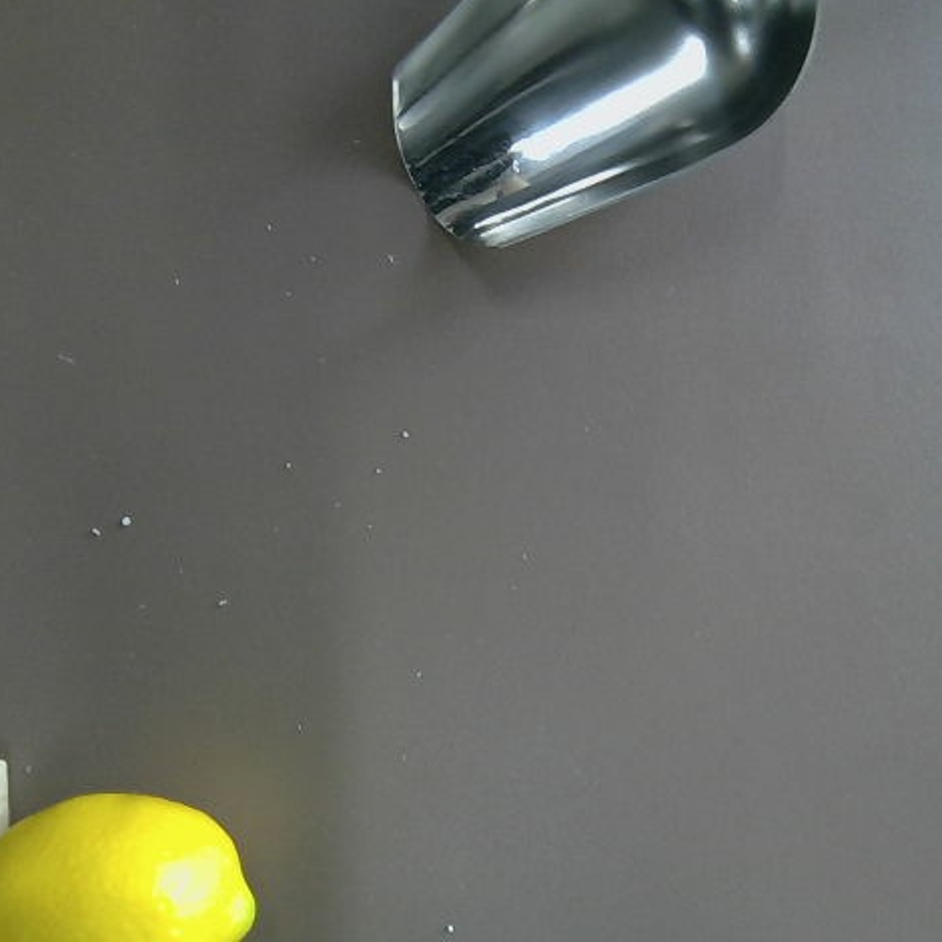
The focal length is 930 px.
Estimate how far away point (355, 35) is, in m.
0.333
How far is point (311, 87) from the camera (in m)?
0.332
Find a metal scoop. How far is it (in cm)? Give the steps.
Position in the image: (558, 95)
Edge pixels: (395, 113), (770, 113)
Size in the image = 770 - 395 = 375 px
True size ~ 12.6 cm
Depth = focal length * true size / size in the image = 930 * 12.6 / 375 = 31.2 cm
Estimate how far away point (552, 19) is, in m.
0.307
